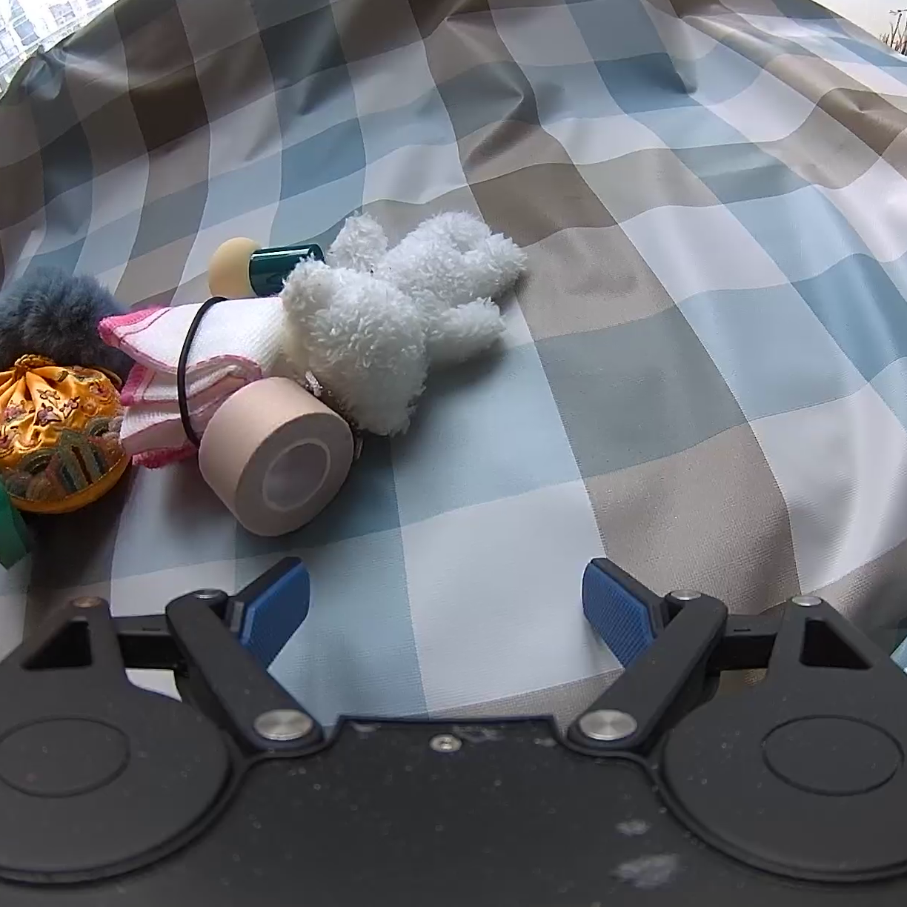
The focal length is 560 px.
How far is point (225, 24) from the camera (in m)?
0.34
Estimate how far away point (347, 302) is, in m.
0.18
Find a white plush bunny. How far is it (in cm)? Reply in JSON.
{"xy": [374, 313], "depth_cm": 17.9}
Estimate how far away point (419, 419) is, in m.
0.20
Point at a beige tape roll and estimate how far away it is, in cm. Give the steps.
Location: (276, 453)
Opposite edges: (224, 504), (324, 404)
Apparent span = sqrt((324 - 224)**2 + (504 - 404)**2) = 141 px
Physical span ~ 4.4 cm
Depth = focal length * physical span / apparent span = 560 * 4.4 / 141 = 17.5 cm
